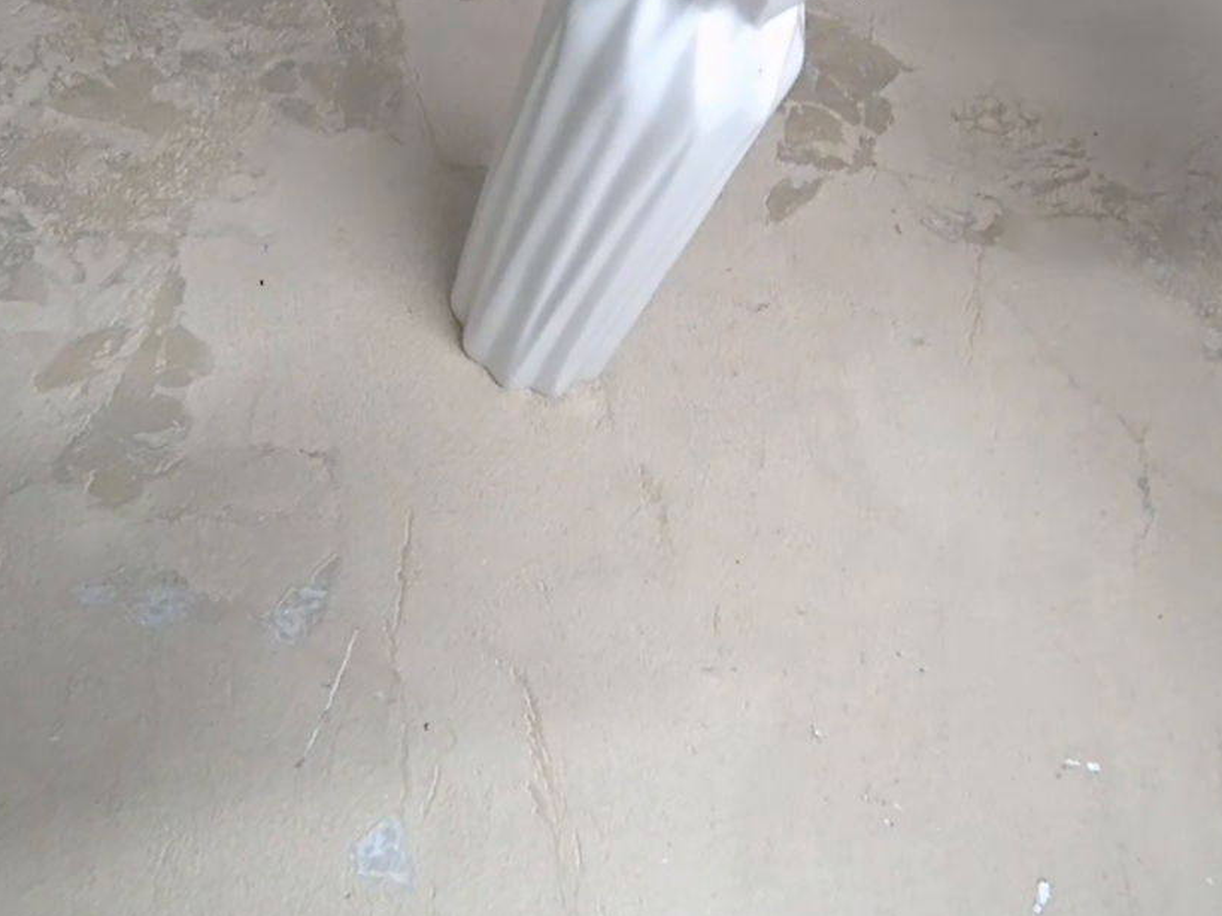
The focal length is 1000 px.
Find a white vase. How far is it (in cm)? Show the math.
Position in the image: (667, 48)
Edges: (534, 44), (740, 159)
Apparent span = √((740 - 534)² + (159 - 44)²) = 236 px
True span ≈ 5.3 cm
Depth = focal length × true span / apparent span = 1000 × 5.3 / 236 = 22.5 cm
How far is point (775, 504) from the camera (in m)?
0.361
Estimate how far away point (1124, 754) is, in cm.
37.7
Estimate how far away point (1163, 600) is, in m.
0.407
